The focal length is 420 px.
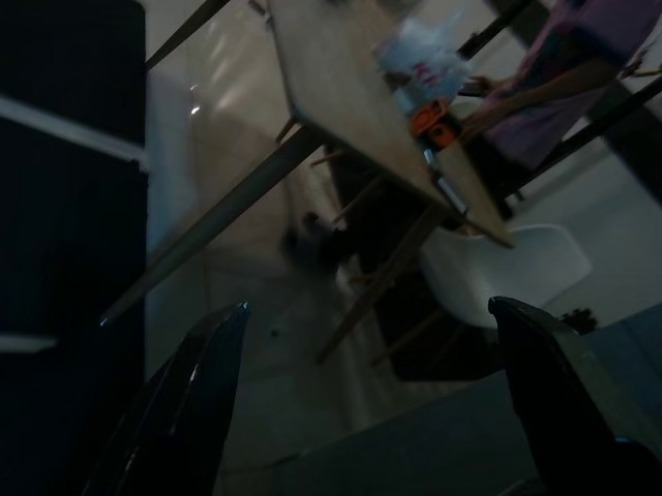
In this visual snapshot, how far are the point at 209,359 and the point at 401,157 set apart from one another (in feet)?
2.387

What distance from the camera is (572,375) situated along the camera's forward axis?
7.6cm

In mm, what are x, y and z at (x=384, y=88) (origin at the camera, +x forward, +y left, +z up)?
(920, -116, 340)

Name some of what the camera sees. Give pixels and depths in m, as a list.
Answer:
- wooden table [351, 94]: 0.753 m

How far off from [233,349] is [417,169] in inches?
29.03

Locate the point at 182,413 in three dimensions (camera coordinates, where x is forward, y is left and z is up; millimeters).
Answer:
(73, 26, -30)

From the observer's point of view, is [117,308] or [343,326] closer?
[117,308]

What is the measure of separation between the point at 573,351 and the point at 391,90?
0.942 meters

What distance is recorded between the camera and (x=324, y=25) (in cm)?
86.8

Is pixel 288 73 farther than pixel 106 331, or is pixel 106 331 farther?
pixel 106 331

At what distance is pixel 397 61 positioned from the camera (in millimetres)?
955

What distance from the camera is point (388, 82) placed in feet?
3.143

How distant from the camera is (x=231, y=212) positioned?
0.722m

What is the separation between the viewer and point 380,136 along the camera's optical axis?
74.7cm

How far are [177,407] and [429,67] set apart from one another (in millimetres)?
995

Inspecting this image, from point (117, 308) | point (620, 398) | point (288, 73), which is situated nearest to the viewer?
point (620, 398)

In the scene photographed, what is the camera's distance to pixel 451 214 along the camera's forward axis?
0.846 metres

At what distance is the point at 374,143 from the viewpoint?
2.327 feet
